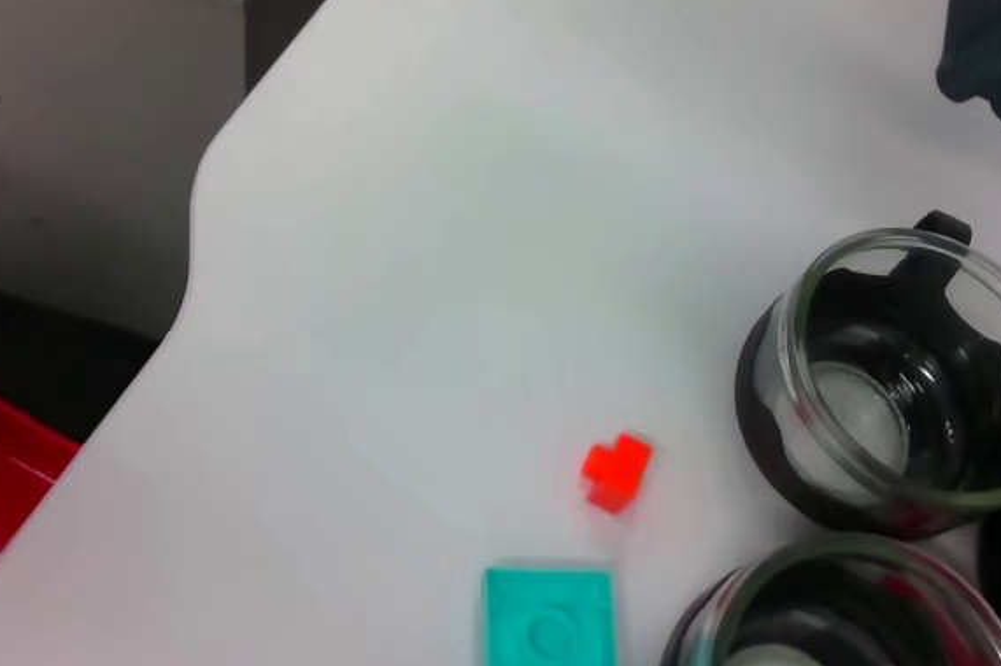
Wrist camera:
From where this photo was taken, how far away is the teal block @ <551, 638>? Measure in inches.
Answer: roughly 10.2in
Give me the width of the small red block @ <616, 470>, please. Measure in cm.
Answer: roughly 1.6cm
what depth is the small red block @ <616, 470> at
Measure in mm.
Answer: roughly 273mm
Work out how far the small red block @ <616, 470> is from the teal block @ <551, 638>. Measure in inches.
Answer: roughly 1.8in
